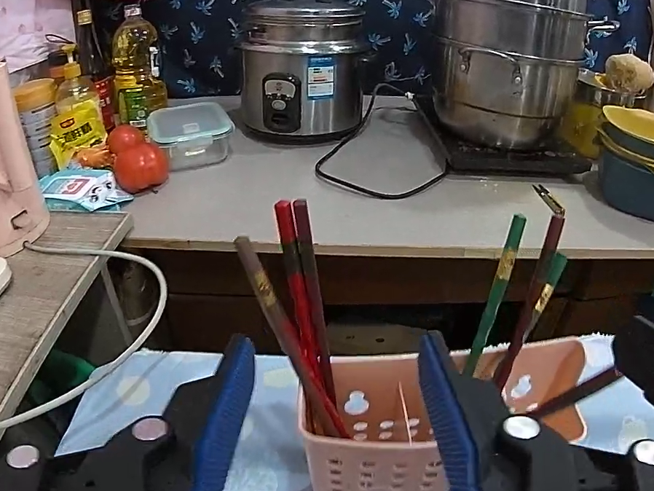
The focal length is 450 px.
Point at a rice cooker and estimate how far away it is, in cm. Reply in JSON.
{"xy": [301, 73], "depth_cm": 75.5}
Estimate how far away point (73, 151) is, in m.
0.679
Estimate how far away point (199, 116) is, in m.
0.787
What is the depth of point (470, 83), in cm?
69.9
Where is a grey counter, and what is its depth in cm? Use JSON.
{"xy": [407, 226], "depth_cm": 61.2}
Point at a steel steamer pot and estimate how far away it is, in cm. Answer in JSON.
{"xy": [509, 52], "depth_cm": 63.9}
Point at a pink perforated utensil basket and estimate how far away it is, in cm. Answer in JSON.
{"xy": [378, 474], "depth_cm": 23.4}
